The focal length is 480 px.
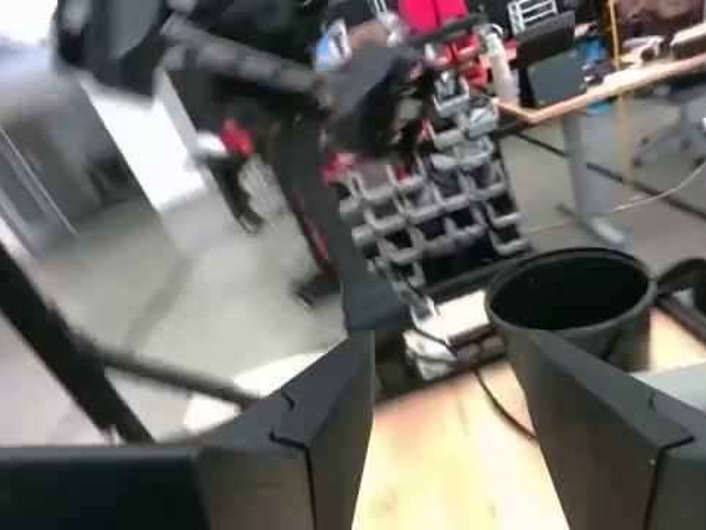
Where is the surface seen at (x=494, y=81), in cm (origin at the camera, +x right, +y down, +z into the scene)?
(64.5, -82.9, 209.4)

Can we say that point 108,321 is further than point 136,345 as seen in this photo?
Yes

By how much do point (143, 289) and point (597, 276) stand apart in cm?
416.9

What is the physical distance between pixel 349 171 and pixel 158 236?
12.653 feet

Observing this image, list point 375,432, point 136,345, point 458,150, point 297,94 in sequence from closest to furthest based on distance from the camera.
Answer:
1. point 297,94
2. point 375,432
3. point 458,150
4. point 136,345

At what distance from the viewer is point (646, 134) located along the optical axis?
3.140 m

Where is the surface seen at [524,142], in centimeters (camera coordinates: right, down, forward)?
(155.0, -110.8, 415.0)

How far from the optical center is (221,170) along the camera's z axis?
3.916 meters

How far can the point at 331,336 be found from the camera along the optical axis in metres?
2.393

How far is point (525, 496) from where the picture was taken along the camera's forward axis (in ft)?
1.476

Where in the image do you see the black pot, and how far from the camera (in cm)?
(572,301), 56.0 cm

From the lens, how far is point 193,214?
538.3 centimetres

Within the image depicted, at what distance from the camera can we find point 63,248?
220.62 inches

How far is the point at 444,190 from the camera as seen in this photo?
2222 mm

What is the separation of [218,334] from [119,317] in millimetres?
1284

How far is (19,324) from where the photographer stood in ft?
1.854

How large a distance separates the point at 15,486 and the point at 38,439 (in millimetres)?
3098

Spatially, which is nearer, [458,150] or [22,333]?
[22,333]
